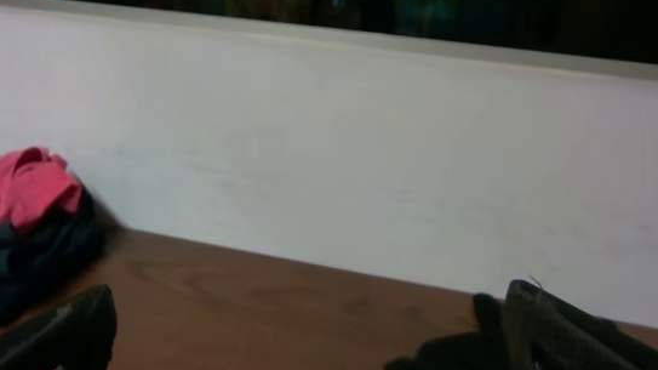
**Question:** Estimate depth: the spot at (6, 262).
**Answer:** About 16.4 in from the camera.

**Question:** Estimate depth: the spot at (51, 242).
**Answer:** About 19.6 in from the camera.

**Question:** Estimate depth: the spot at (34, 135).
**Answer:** About 25.7 in from the camera.

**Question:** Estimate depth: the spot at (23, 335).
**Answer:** About 2.6 in from the camera.

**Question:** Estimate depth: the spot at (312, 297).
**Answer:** About 23.2 in from the camera.

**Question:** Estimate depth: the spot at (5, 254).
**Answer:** About 16.4 in from the camera.

